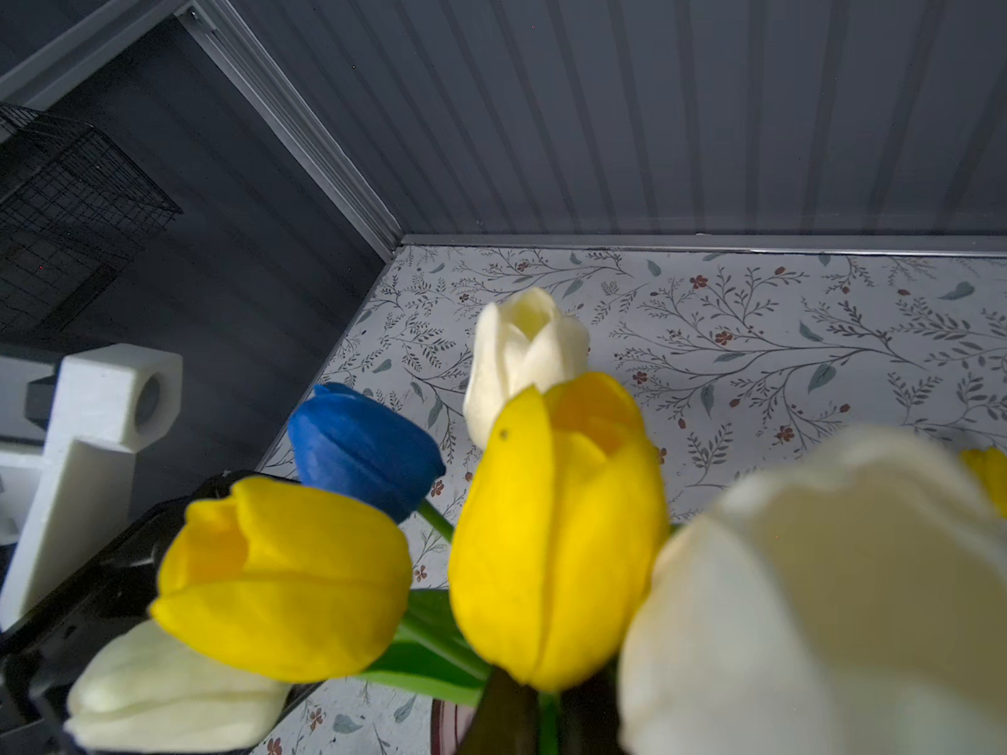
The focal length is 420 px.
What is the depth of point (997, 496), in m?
0.26
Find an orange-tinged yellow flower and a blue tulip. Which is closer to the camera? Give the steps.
Orange-tinged yellow flower: pixel (990, 465), depth ≈ 27.0 cm
Blue tulip: pixel (369, 457), depth ≈ 11.6 cm
Comparison: 11.6 < 27.0
Closer: blue tulip
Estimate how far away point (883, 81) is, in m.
0.32
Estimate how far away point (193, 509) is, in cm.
8.5
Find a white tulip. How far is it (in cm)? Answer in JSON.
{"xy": [155, 698], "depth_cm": 9.6}
